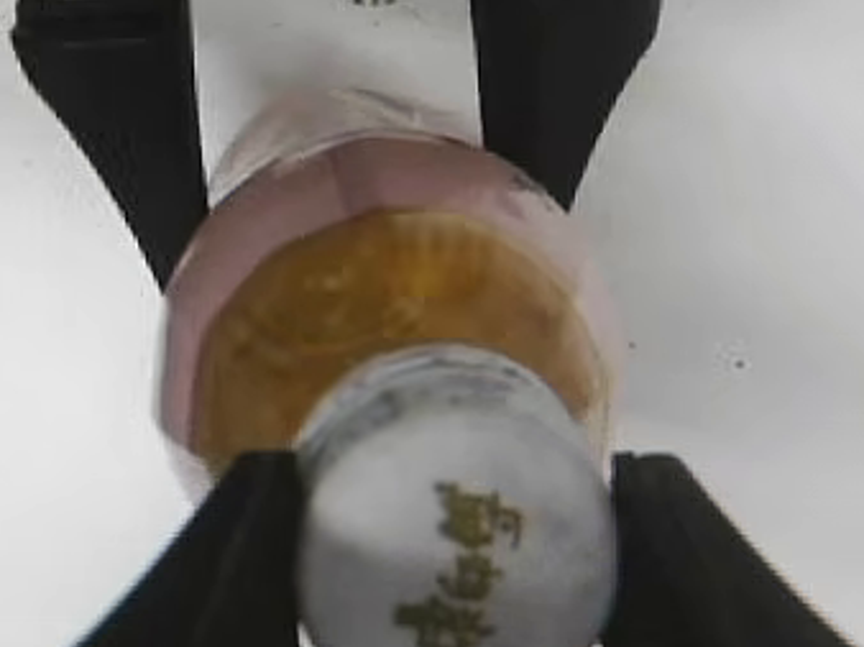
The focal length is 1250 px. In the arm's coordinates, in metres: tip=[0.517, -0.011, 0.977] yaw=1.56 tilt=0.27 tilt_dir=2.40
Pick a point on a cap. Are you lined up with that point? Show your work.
Cap: at (458, 576)
Going straight down, the gripper lands at: (460, 553)
Error right in the image ≈ -0.003 m
Error up in the image ≈ 0.005 m
Image right, in the arm's axes = (cos(yaw), sin(yaw)) = (cos(1.56), sin(1.56)) = (0.011, 1.000)
Image up, in the arm's axes = (-sin(yaw), cos(yaw)) = (-1.000, 0.011)
Move = error right · image right + error up · image up = -0.003 · (0.011, 1.000) + 0.005 · (-1.000, 0.011) = (-0.005, -0.003) m
Target = tip + move = (0.517, -0.011) + (-0.005, -0.003) = (0.512, -0.014) m
Length of the move = √((-0.005)² + (-0.003)²) = 0.006 m
Lined up (within 0.02 m)? 0.006 < 0.02, so yes
